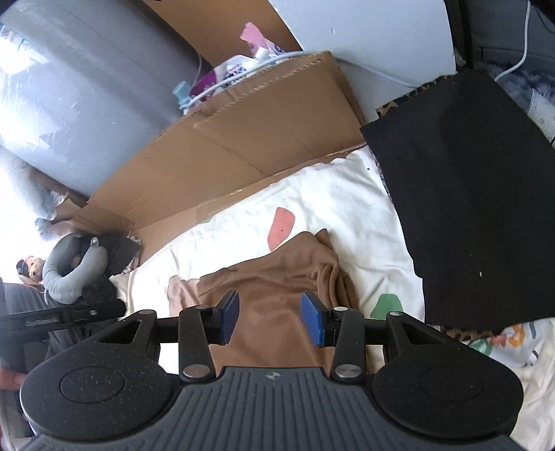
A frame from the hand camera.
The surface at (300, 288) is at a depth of 393 mm.
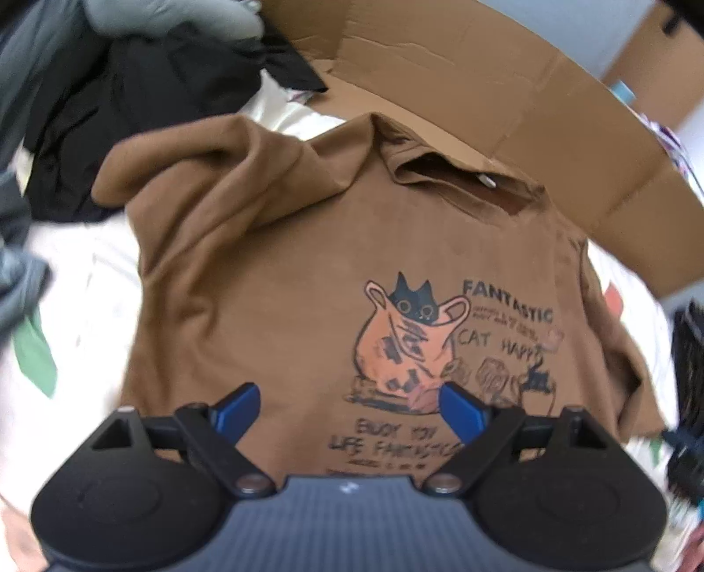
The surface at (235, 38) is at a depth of 258 mm.
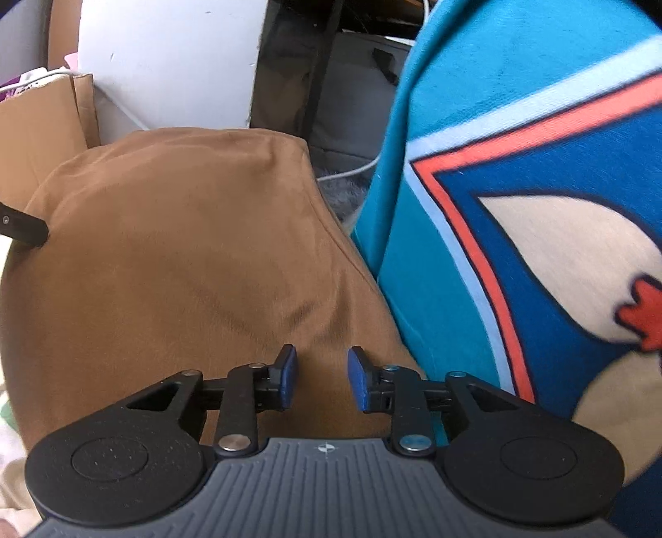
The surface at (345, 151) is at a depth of 558 mm.
